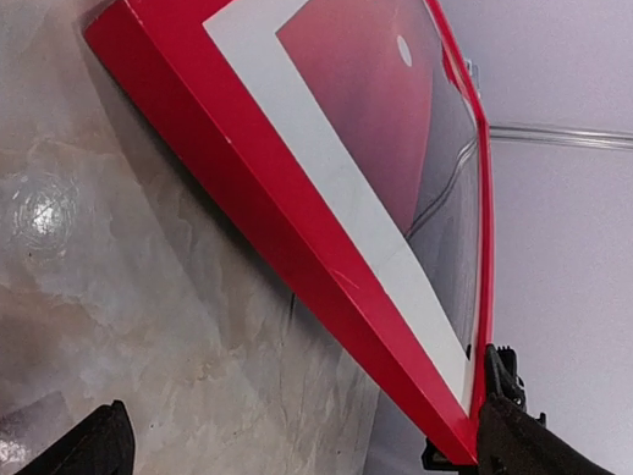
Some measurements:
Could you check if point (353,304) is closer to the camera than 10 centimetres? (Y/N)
N

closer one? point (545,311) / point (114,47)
The closer one is point (114,47).

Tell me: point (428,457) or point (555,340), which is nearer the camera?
Point (428,457) is closer to the camera.

